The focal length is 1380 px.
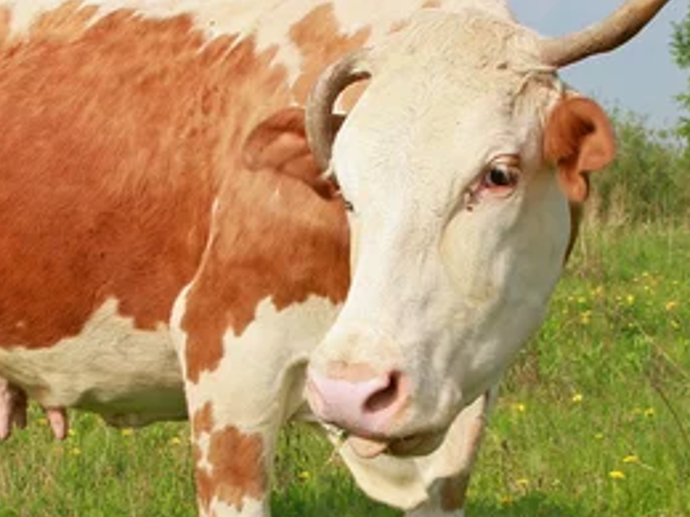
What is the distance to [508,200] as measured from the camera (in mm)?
3137

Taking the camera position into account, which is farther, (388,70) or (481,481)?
(481,481)

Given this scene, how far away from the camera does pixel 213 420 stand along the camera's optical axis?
3.74 meters

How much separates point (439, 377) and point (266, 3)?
167 cm

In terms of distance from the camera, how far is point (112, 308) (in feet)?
13.8

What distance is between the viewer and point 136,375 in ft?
13.9

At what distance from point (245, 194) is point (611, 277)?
10.1m

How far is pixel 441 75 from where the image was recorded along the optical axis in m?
3.20

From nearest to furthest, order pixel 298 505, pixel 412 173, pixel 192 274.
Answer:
pixel 412 173, pixel 192 274, pixel 298 505

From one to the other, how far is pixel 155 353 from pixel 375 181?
133 cm

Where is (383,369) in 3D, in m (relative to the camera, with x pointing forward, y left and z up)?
(2.82, -0.08, -0.23)

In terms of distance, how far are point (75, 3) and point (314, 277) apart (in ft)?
5.54

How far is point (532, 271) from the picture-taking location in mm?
3319

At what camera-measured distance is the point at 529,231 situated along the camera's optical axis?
10.7ft

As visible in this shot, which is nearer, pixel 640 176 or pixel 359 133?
pixel 359 133

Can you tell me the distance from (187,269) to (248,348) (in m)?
0.40

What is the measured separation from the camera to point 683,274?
46.3 feet

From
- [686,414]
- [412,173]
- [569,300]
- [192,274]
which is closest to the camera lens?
[412,173]

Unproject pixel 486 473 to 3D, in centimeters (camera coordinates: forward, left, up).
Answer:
(660, -68, -103)

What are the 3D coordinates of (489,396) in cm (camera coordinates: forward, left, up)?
(404, -43, -41)

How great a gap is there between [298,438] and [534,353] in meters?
2.61

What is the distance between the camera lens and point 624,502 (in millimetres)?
6017

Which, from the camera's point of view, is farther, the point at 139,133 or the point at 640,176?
the point at 640,176
